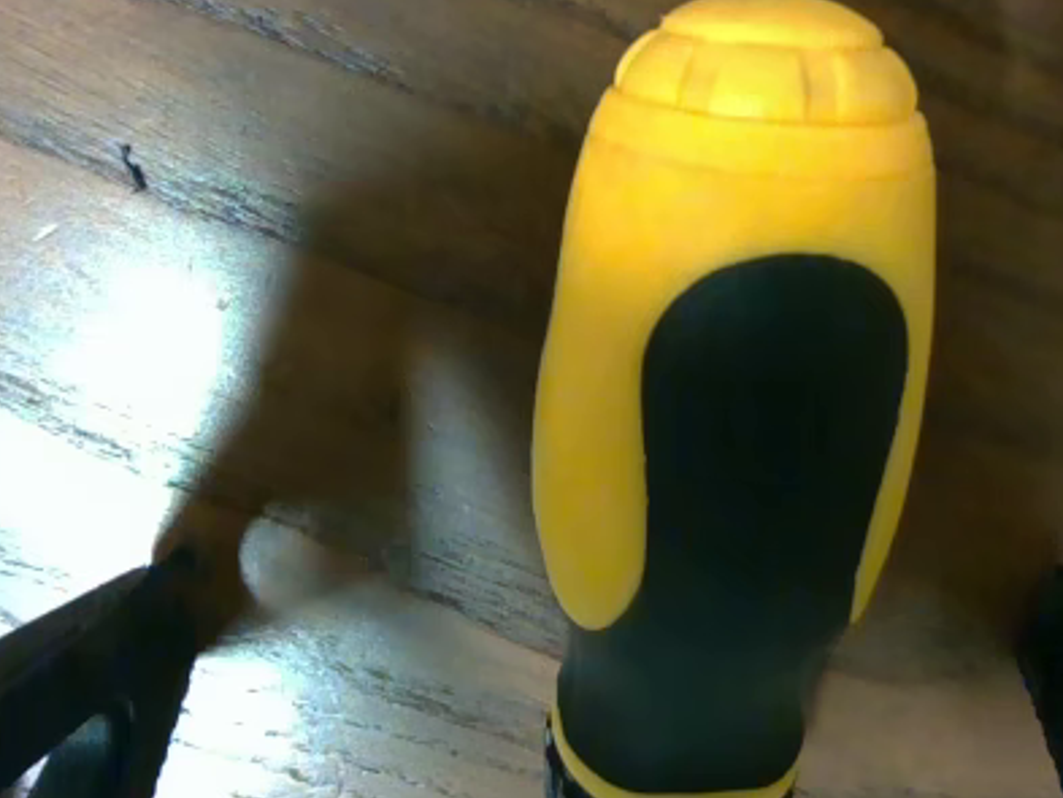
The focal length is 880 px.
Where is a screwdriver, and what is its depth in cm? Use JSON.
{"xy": [728, 401], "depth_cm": 6.1}
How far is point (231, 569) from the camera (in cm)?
9.6
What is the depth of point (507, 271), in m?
0.086
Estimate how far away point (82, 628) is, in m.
0.078
